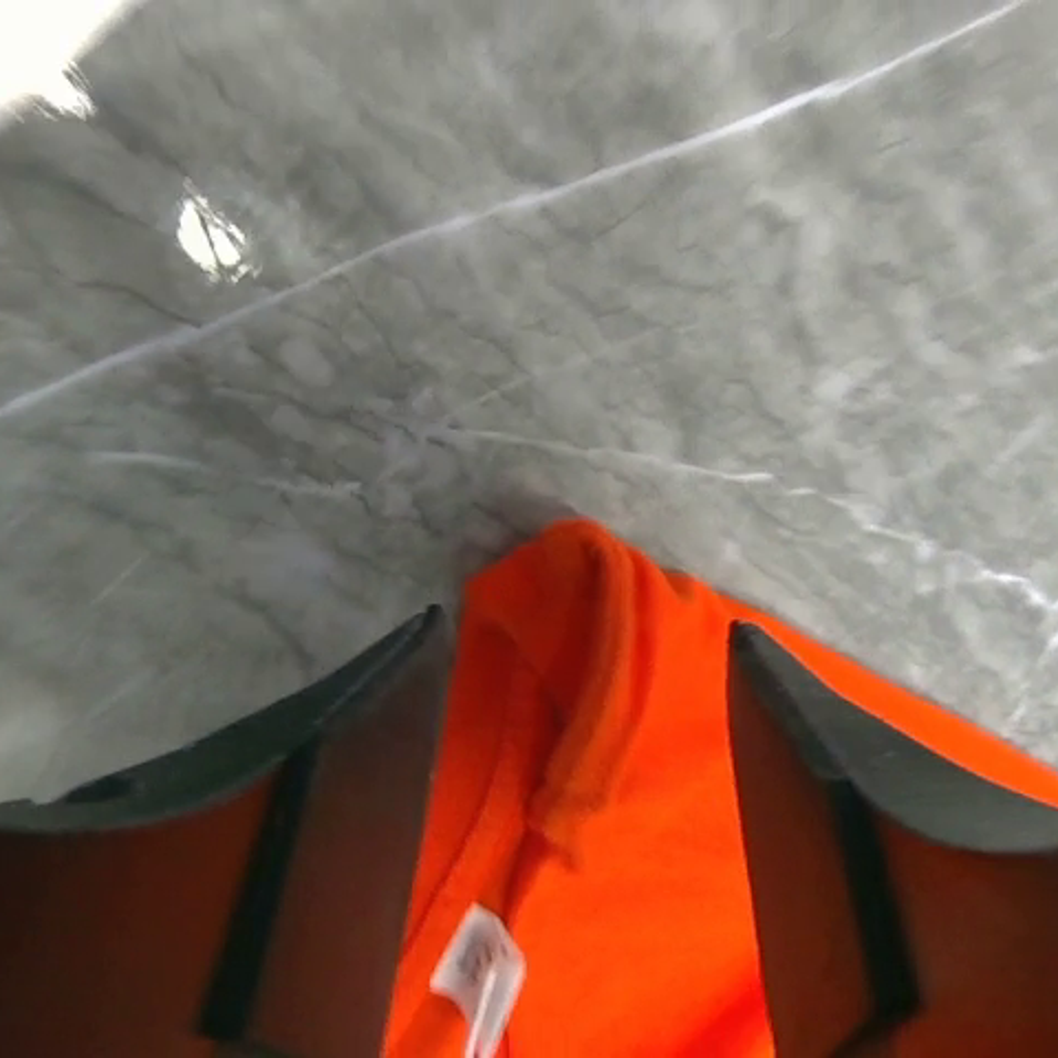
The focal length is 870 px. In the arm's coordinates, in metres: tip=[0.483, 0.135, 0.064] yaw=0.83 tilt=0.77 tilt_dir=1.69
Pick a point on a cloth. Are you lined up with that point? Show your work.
Cloth: pixel (583, 810)
Going straight down, the gripper lands at: (475, 552)
Error right in the picture ≈ 0.017 m
Error up in the picture ≈ -0.062 m
Picture right, in the arm's axes = (cos(yaw), sin(yaw)) = (cos(0.83), sin(0.83)) = (0.675, 0.738)
Picture up, in the arm's axes = (-sin(yaw), cos(yaw)) = (-0.738, 0.675)
Move = error right × picture right + error up × picture up = 0.017 × (0.675, 0.738) + (-0.062) × (-0.738, 0.675) = (0.057, -0.029) m
New position = tip + move = (0.483, 0.135) + (0.057, -0.029) = (0.540, 0.106) m
Distance to move = √(0.057² + (-0.029)²) = 0.064 m
Lined up (within 0.02 m)? 0.064 ≥ 0.02, so no
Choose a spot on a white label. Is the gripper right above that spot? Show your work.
White label: pixel (479, 975)
Going straight down, the gripper lands at: (475, 552)
Error right in the picture ≈ -0.007 m
Error up in the picture ≈ -0.109 m
Picture right, in the arm's axes = (cos(yaw), sin(yaw)) = (cos(0.83), sin(0.83)) = (0.675, 0.738)
Picture up, in the arm's axes = (-sin(yaw), cos(yaw)) = (-0.738, 0.675)
Move = error right × picture right + error up × picture up = -0.007 × (0.675, 0.738) + (-0.109) × (-0.738, 0.675) = (0.076, -0.079) m
New position = tip + move = (0.483, 0.135) + (0.076, -0.079) = (0.559, 0.056) m
Distance to move = √(0.076² + (-0.079)²) = 0.110 m
Lined up (within 0.02 m)? 0.110 ≥ 0.02, so no
